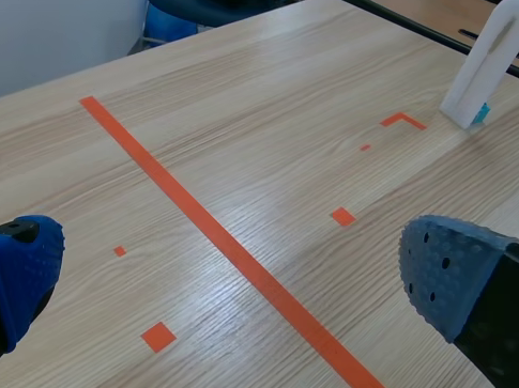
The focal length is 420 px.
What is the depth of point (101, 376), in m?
0.304
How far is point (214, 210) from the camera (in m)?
0.415
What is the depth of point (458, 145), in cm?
49.5
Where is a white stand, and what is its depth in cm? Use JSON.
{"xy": [485, 59], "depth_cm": 47.0}
